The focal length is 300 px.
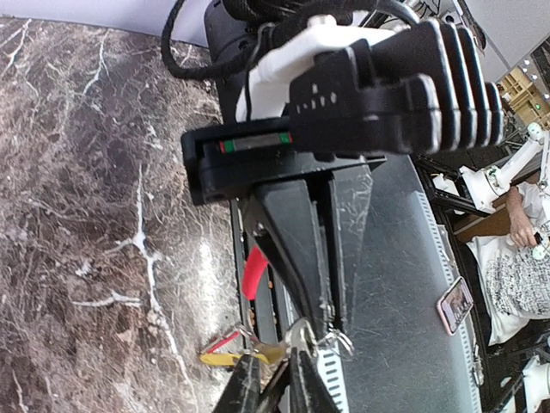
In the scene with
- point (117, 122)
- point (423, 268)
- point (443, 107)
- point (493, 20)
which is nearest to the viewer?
point (443, 107)

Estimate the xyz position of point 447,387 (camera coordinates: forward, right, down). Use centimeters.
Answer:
(39.3, 32.1, 32.1)

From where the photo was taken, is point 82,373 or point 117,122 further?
point 117,122

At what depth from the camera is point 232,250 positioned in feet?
1.14

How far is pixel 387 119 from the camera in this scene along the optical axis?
0.146 feet

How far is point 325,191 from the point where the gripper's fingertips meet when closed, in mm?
69

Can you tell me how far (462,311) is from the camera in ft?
1.63

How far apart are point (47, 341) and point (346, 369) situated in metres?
0.34

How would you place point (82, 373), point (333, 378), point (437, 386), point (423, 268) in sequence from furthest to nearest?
point (423, 268), point (437, 386), point (333, 378), point (82, 373)

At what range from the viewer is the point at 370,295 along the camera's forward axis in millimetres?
411

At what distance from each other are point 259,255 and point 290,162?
0.328 feet

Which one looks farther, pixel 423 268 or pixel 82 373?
pixel 423 268

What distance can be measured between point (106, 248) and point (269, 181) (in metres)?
0.24

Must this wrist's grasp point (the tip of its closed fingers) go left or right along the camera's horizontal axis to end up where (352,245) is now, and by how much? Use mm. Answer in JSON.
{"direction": "right", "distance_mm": 33}

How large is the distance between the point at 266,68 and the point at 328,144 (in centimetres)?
3.2

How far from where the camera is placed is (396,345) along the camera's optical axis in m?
0.39

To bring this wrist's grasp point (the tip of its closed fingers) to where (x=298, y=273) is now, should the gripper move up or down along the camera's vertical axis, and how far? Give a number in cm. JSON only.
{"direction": "up", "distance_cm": 2.7}

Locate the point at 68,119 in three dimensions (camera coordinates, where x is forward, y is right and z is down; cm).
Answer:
(31.7, -26.4, -11.7)

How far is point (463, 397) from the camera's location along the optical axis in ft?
1.31

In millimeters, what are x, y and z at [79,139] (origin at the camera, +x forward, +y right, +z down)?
(314, -238, -86)

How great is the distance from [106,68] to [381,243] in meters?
0.54

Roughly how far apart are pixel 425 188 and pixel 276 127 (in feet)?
2.23

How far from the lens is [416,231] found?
55.0cm

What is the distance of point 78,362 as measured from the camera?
0.21 metres

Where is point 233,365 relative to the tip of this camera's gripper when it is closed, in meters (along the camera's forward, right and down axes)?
(0.185, -0.038, 0.110)

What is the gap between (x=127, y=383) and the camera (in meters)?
0.22

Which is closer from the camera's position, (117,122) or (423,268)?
(117,122)
